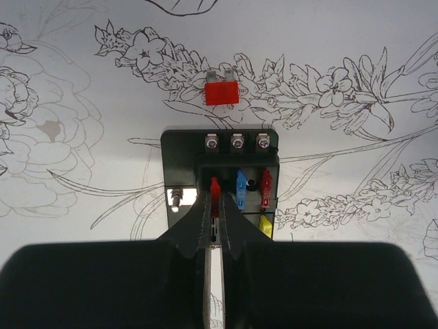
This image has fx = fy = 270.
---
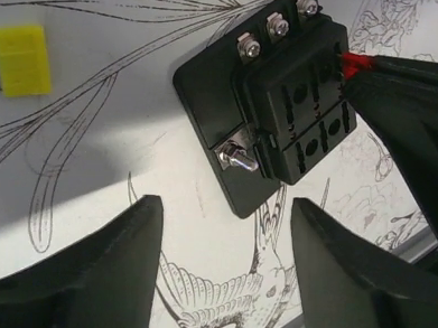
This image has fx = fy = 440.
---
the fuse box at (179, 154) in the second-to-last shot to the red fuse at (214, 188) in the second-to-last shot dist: 3.5 centimetres
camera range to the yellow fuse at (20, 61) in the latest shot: 11.8 centimetres
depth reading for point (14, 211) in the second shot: 14.0 centimetres
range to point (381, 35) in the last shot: 22.2 centimetres
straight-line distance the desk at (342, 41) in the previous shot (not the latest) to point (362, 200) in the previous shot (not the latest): 10.7 centimetres
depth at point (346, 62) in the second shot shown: 16.9 centimetres
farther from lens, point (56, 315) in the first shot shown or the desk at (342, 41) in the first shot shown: The desk at (342, 41) in the first shot shown
